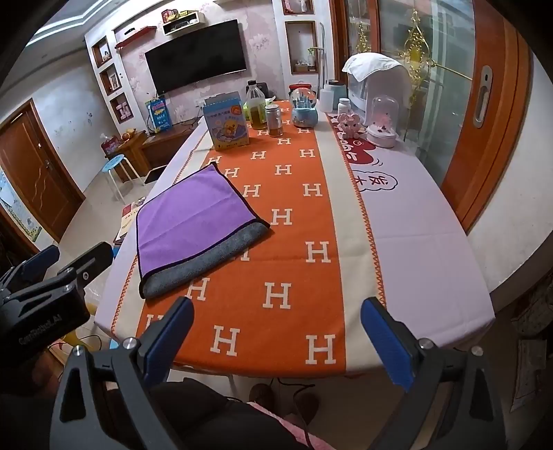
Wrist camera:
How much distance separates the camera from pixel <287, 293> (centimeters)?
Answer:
roughly 34.1cm
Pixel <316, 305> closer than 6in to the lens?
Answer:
no
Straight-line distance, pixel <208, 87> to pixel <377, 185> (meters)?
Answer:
roughly 2.334m
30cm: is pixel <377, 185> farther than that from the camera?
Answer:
yes
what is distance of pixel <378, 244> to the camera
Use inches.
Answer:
roughly 14.8in
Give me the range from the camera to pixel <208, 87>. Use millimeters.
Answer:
roughly 1855mm
